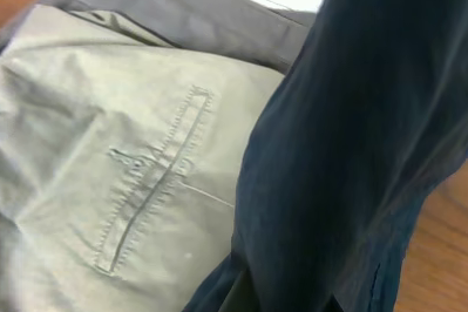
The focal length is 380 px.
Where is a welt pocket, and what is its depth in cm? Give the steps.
Position in the image: (151, 169)
Edges: (112, 149), (165, 189)
Apparent span = √((165 − 112)² + (189 − 149)²) = 66 px
Actual span ≈ 4.5 cm
Depth = focal length × actual span ÷ apparent span = 380 × 4.5 ÷ 66 = 25.9 cm
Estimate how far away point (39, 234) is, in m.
0.238
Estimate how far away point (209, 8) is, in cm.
32.4
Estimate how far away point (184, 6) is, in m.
0.322
